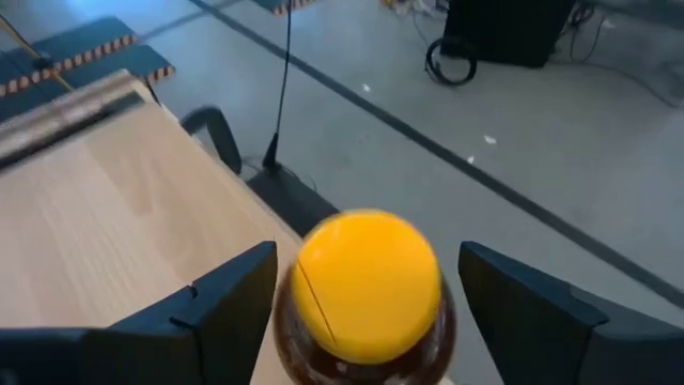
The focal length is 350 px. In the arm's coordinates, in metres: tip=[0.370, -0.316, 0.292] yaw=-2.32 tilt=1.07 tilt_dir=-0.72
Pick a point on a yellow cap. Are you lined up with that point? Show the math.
Yellow cap: at (368, 279)
Where the gripper would land if lowered vertically: (367, 369)
Offset right in the image ≈ -0.002 m
Offset up in the image ≈ -0.013 m, ignoring height (the point only appears above the landing spot because of the viewpoint)
Image right, in the arm's axes = (cos(yaw), sin(yaw)) = (cos(-2.32), sin(-2.32)) = (-0.681, -0.732)
Image up, in the arm's axes = (-sin(yaw), cos(yaw)) = (0.732, -0.681)
Move = offset right · image right + offset up · image up = -0.002 · (-0.681, -0.732) + (-0.013) · (0.732, -0.681) = (-0.008, 0.010) m
Goal = tip + move = (0.370, -0.316) + (-0.008, 0.010) = (0.362, -0.306) m
Distance to move = √((-0.008)² + 0.010²) = 0.013 m
Lined up (within 0.02 m)? 0.013 < 0.02, so yes
